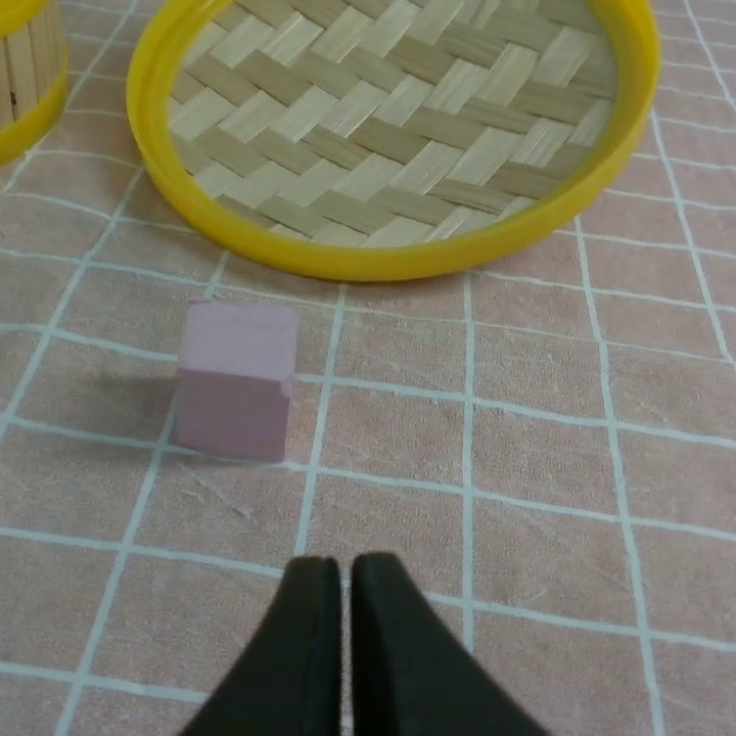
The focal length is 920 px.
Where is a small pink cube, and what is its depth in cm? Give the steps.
Pixel: (241, 335)
Edges: (226, 456), (243, 303)
Size in the image = √((243 − 226)² + (456 − 303)²) = 154 px
Actual size ≈ 4.7 cm
Distance from the camera = focal length × actual size / size in the image = 920 × 4.7 / 154 = 28.1 cm
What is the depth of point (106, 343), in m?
0.322
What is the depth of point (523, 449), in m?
0.302
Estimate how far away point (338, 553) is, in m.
0.264
